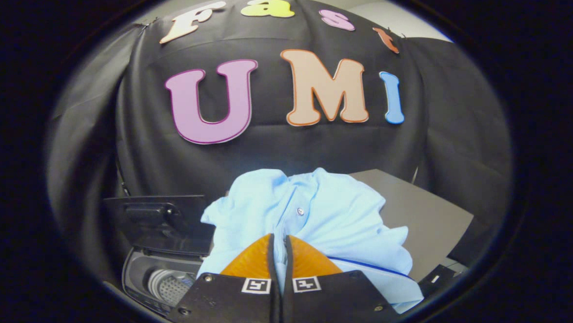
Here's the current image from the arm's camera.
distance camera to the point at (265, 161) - 50.0 centimetres
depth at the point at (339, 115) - 49.4 centimetres
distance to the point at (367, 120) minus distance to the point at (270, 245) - 42.8 centimetres
